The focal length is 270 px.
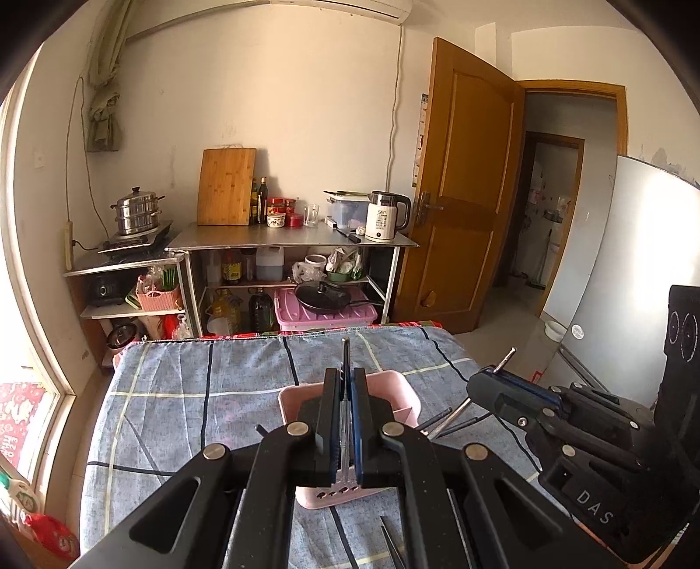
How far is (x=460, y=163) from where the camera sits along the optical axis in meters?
1.27

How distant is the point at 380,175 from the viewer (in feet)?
5.08

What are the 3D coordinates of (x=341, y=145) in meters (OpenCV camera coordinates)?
(-0.033, -0.949, 1.390)

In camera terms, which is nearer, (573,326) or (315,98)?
(573,326)

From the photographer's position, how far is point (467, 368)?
0.55 metres

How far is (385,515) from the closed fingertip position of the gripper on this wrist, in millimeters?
276

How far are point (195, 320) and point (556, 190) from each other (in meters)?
4.23

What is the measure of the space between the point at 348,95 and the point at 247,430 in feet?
5.53

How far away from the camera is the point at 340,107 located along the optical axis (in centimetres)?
126.0

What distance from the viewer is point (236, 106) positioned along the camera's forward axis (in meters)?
1.09

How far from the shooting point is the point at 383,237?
4.148 ft

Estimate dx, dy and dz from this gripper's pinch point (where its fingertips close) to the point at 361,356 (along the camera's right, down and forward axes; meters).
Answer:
(0.030, 0.068, 0.423)

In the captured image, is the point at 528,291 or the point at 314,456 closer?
the point at 314,456

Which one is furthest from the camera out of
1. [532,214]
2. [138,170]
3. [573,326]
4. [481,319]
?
[532,214]

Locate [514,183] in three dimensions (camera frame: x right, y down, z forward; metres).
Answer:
(1.143, -0.837, 1.431)

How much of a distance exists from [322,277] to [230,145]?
957 millimetres

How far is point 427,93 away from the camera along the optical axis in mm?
1315

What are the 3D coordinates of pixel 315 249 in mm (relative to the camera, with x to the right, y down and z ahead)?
(-197, -358, 1665)

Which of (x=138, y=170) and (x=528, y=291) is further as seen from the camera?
(x=528, y=291)

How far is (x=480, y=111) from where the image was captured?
1118 millimetres

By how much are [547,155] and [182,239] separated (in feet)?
12.44

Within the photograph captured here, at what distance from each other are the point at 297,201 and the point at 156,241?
2.728 feet

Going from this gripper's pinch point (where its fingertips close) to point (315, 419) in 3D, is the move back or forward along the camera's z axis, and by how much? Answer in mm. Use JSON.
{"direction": "back", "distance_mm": 43}

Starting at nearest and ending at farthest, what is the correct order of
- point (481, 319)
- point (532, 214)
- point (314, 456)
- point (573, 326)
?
1. point (314, 456)
2. point (573, 326)
3. point (481, 319)
4. point (532, 214)

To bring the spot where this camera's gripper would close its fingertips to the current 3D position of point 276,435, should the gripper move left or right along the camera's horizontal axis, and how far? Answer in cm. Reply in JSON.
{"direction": "left", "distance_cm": 2.2}

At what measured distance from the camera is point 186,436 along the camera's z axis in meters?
0.32

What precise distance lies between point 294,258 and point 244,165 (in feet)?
2.10
